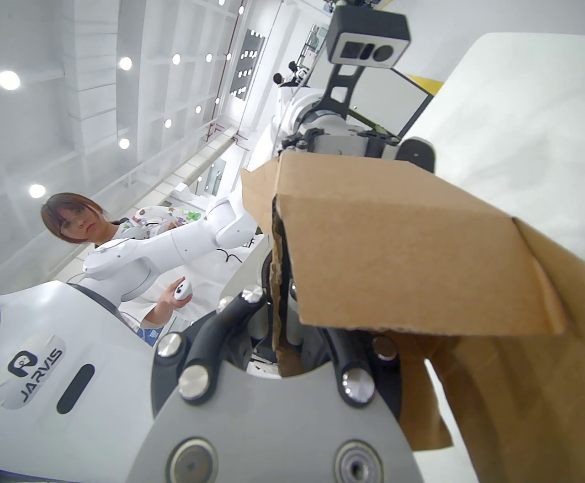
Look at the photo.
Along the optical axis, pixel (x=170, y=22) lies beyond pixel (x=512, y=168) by 11.6 ft.
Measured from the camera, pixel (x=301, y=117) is 0.9 ft away.
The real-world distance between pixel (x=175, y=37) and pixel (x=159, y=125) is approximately 5.8 ft.
